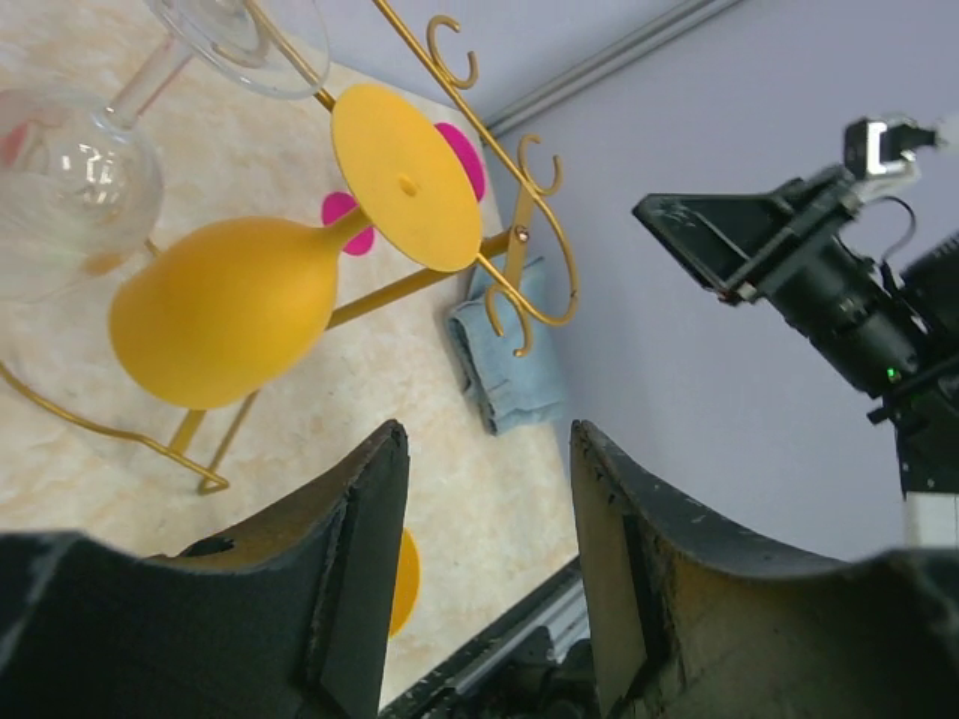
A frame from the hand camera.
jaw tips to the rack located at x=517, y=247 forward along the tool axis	15 centimeters
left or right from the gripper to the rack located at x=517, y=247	Right
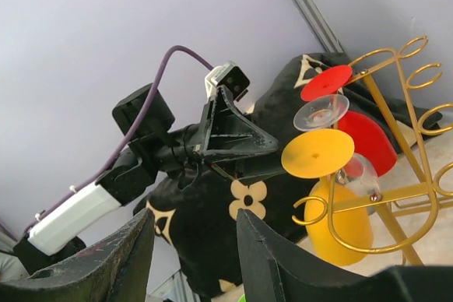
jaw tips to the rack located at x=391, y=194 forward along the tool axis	6 centimeters
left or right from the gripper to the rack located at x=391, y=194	Right
